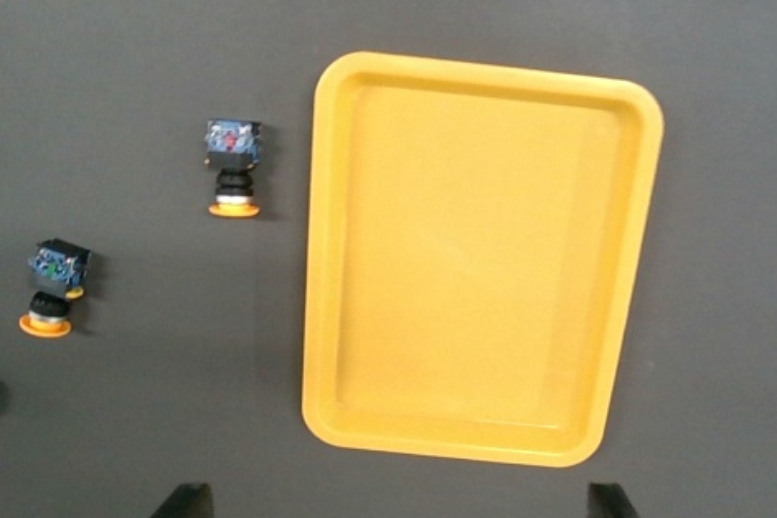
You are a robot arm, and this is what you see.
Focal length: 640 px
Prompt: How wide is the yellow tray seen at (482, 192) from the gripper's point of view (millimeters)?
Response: Around 265 mm

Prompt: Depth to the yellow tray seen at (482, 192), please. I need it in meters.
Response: Around 0.528 m

